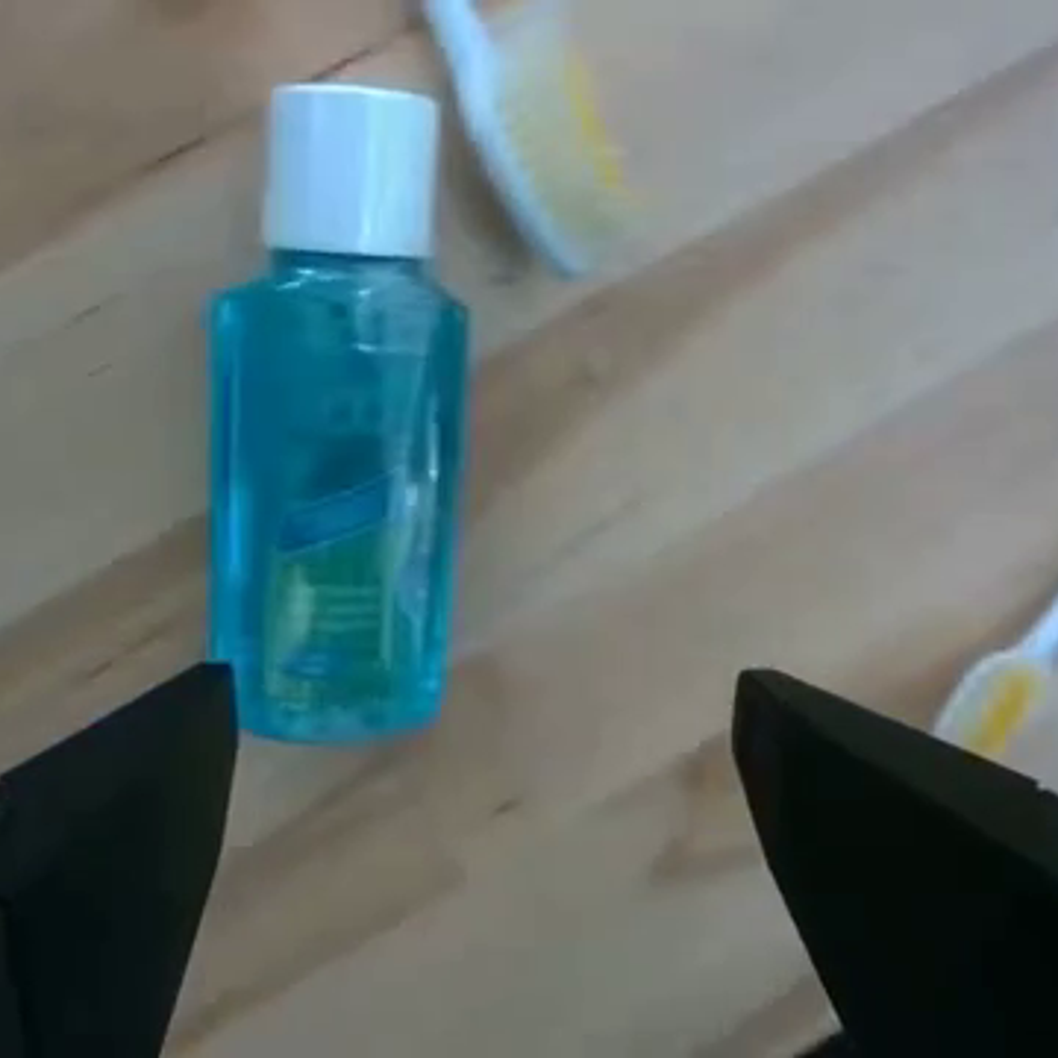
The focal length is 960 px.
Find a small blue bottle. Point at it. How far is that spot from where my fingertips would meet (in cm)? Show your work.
Where the fingertips would meet: pixel (490, 704), depth ≈ 11.0 cm
Small blue bottle: pixel (330, 442), depth ≈ 12.6 cm
Forward = object depth − fingertip depth = 12.6 − 11.0 = 1.6 cm
Right of the fingertips ≈ -2.0 cm
Down from the fingertips ≈ -3.2 cm
Straight-line distance = √(forward² + right² + down²) = √(1.6² + (-2.0)² + (-3.2)²) = 4.1 cm
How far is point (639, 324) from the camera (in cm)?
15.5
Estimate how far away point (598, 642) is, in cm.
17.4
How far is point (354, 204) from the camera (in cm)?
11.8
